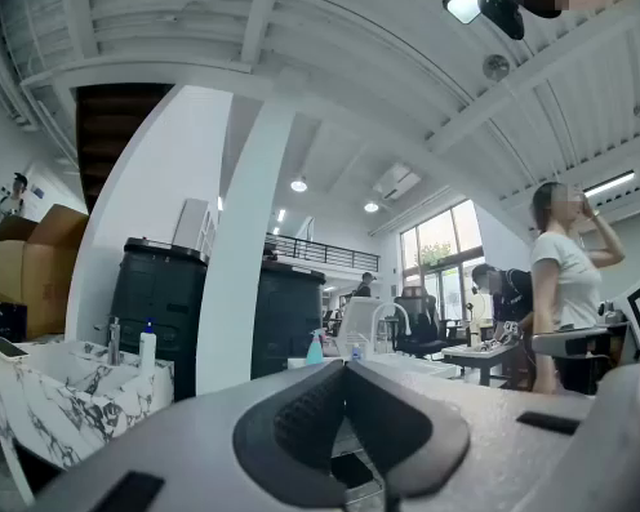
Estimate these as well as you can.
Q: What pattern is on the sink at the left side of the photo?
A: It has a white marble pattern with dark veins.
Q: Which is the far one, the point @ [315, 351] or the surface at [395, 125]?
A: the surface at [395, 125]
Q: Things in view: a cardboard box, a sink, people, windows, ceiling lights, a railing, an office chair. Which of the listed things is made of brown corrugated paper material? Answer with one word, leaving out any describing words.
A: Box
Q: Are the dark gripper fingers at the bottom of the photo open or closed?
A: Closed or nearly closed, tips together
